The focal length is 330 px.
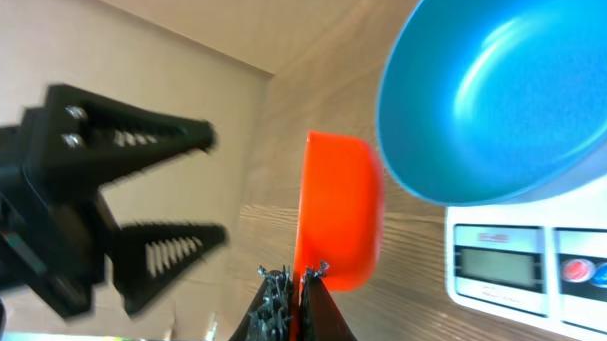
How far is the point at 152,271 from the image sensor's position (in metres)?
0.216

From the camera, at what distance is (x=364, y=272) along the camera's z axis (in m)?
0.105

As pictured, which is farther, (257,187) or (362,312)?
(257,187)

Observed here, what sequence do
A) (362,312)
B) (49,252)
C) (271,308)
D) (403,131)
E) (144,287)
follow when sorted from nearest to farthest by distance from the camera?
(271,308) → (49,252) → (144,287) → (403,131) → (362,312)

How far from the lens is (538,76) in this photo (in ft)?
0.711

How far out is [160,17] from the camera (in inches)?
27.62

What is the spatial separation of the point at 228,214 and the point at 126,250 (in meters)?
0.685

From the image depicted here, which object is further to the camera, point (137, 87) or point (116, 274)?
point (137, 87)

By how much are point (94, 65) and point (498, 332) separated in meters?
0.855

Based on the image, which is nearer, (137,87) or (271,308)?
(271,308)

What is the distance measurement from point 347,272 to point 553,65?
0.683 ft

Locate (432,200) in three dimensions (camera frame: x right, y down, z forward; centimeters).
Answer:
(7.5, 1.7, 18.8)

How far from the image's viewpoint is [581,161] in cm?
13.1

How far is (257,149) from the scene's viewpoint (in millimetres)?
880

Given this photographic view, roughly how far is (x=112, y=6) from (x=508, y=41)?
81.6 cm

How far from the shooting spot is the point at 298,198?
58.2 cm

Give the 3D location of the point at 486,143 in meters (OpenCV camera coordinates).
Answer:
(0.135, -0.020, 0.238)

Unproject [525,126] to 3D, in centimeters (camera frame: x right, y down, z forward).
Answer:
(15.1, -3.0, 22.0)

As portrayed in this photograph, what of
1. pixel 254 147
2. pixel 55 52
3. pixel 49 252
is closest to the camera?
pixel 49 252

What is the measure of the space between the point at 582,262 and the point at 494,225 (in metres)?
0.055

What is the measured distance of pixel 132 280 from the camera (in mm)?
204

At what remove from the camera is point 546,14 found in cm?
21.2

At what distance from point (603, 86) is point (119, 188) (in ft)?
2.724
